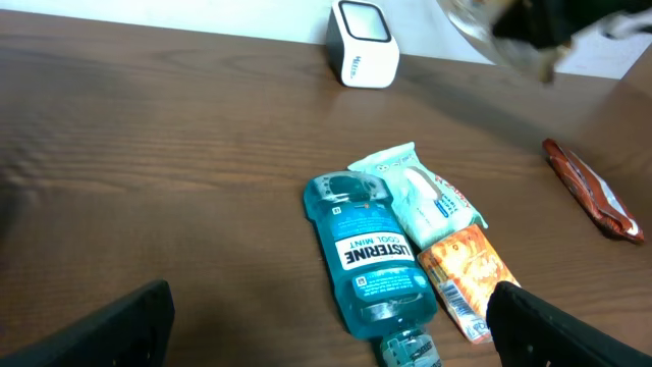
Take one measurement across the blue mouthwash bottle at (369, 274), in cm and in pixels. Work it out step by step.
Physical span ≈ 6.1 cm
Edges: (335, 288), (414, 256)
Span in pixels = √((414 - 335)² + (288 - 256)²) = 85 px
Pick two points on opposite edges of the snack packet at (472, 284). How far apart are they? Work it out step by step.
Physical span ≈ 5.3 cm
Edges: (445, 304), (503, 263)
Span in pixels = √((503 - 445)² + (304 - 263)²) = 71 px
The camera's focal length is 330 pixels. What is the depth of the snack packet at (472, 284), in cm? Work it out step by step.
Distance = focal length · physical span / span in pixels = 330 · 5.3 / 71 = 24.6 cm
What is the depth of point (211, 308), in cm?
21.9
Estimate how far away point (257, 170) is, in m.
0.322
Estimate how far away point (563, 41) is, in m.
0.297
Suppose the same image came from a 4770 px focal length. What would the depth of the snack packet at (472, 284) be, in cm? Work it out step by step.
Distance = focal length · physical span / span in pixels = 4770 · 5.3 / 71 = 356.1 cm
